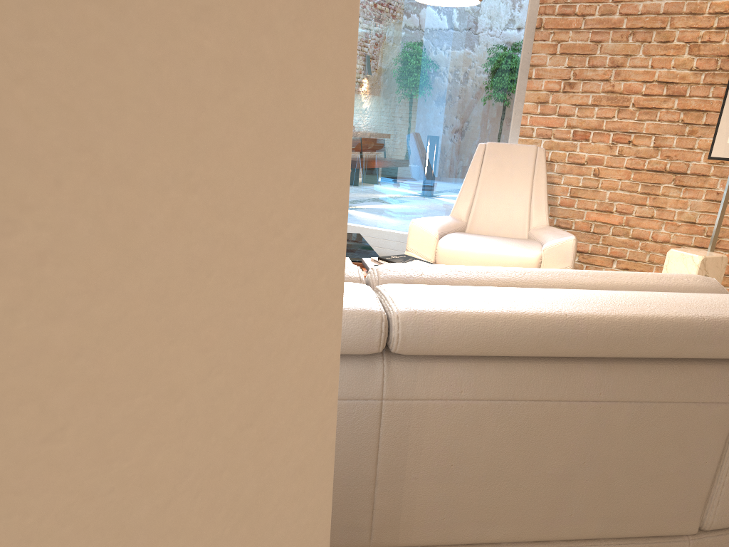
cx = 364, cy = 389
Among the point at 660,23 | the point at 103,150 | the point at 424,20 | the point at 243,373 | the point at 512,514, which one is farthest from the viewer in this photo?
the point at 424,20

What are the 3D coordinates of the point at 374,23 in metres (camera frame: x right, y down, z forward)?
(0.08, -2.85, 4.83)

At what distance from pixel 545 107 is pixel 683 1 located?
947 millimetres

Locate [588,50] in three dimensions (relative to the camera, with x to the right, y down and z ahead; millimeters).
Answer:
(1464, -2211, 4058)

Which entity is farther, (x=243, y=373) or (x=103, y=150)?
(x=243, y=373)

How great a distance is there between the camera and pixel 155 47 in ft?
1.37

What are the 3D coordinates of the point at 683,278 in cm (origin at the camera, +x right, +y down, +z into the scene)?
(77, -27, 150)

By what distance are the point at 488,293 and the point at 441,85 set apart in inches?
160

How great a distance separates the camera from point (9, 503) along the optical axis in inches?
16.2

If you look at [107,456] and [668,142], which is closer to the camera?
[107,456]

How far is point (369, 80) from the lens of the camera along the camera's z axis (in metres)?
5.00

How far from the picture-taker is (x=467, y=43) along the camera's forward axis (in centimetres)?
452

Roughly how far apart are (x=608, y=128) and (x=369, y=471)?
381cm

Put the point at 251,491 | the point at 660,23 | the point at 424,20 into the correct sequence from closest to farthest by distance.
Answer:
the point at 251,491
the point at 660,23
the point at 424,20

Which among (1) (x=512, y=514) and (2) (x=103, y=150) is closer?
(2) (x=103, y=150)

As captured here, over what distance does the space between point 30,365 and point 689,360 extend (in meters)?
1.27

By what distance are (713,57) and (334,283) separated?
4168 millimetres

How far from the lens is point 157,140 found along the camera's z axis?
0.44 meters

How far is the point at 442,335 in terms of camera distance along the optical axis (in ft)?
3.77

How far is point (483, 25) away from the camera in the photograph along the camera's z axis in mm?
4432

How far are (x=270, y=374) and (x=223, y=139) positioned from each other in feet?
0.75

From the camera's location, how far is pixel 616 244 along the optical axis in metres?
4.33

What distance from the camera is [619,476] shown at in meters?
1.36
